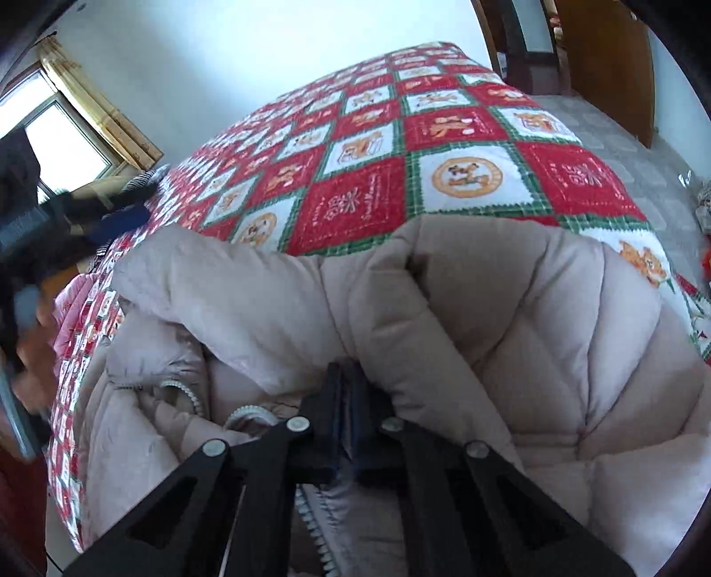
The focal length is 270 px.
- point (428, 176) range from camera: 18.0 centimetres.
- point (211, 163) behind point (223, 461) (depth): 46.4 centimetres.
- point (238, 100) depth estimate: 146.3 centimetres.
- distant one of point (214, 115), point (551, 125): Point (214, 115).
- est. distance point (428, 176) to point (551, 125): 14.7 centimetres.
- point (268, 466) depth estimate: 5.7 centimetres.
